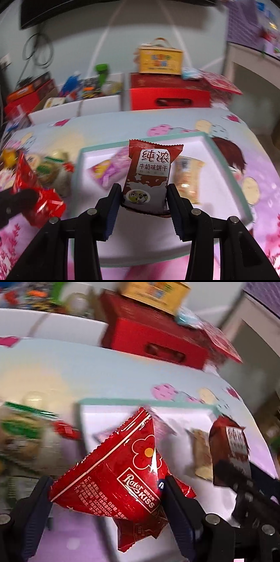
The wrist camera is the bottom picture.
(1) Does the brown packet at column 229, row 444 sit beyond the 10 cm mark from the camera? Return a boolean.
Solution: true
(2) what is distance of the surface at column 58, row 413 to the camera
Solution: ~26.6 cm
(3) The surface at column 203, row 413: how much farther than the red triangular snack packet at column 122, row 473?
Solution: ~32.4 cm
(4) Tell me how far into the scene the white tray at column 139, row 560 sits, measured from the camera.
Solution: ~19.7 cm
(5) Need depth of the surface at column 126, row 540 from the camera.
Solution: ~11.7 cm
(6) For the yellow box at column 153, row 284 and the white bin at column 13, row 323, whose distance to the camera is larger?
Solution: the yellow box
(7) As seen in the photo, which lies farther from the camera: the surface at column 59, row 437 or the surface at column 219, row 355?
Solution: the surface at column 219, row 355
